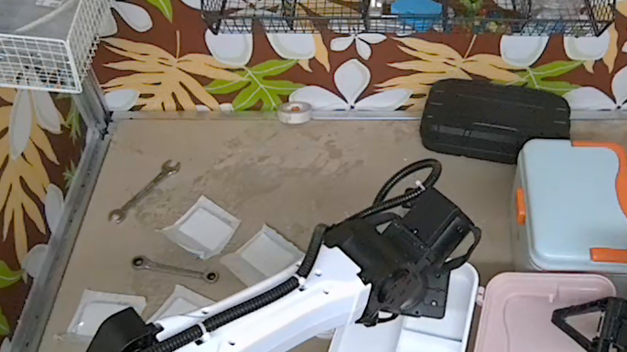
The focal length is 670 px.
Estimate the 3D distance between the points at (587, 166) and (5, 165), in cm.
84.5
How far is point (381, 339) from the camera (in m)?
0.831
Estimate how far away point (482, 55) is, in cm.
116.2
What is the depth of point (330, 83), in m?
1.223
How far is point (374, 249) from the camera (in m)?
0.612
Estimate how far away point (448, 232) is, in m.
0.672
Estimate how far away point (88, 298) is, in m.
0.993
